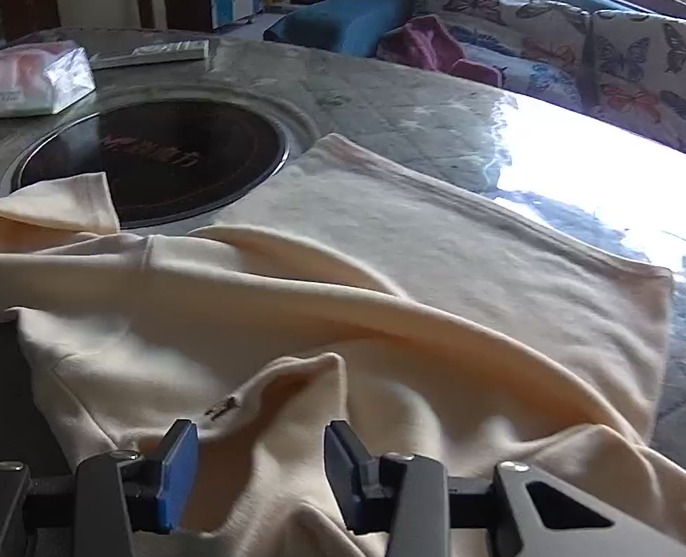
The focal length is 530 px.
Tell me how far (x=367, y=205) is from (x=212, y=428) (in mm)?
219

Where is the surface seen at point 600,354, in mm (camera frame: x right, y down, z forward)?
(140, 39, 257)

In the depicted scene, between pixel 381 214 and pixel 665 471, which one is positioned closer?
pixel 665 471

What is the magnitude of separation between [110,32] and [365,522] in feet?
2.908

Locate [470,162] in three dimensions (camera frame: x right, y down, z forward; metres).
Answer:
(0.108, -0.097, 0.427)

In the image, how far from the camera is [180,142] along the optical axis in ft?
1.399

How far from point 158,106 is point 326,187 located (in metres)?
0.246

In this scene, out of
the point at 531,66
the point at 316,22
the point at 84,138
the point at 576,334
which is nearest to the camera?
the point at 576,334

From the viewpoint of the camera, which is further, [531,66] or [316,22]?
[531,66]

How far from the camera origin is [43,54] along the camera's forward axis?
446mm

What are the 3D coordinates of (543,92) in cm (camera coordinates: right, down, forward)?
(63.8, -57.6, 148.4)

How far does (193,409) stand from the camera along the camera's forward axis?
17.8 cm

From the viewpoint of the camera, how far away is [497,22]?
1.581 meters

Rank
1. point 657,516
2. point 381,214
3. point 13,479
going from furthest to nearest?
point 381,214 > point 657,516 > point 13,479

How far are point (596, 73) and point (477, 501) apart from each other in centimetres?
183.9

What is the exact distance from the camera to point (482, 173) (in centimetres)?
41.4

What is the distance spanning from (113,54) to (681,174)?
710 millimetres

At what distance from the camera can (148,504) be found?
82 mm

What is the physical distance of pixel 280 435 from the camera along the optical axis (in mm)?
157

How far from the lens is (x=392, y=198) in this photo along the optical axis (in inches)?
14.09

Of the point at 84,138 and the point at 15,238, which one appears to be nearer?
the point at 15,238

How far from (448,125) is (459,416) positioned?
36.1cm

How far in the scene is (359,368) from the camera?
0.638 ft
